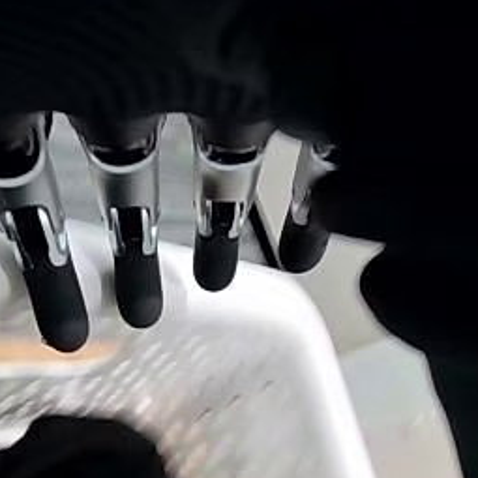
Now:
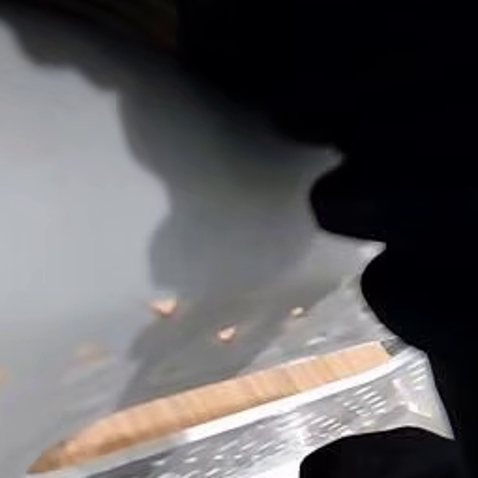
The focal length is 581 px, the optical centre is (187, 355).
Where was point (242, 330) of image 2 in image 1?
out of view
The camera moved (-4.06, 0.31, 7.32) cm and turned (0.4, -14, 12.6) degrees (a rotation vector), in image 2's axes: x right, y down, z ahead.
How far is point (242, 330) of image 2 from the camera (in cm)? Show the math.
Same point in image 1: out of view, so can't triangulate
Depth by eye ≈ 10.6 cm
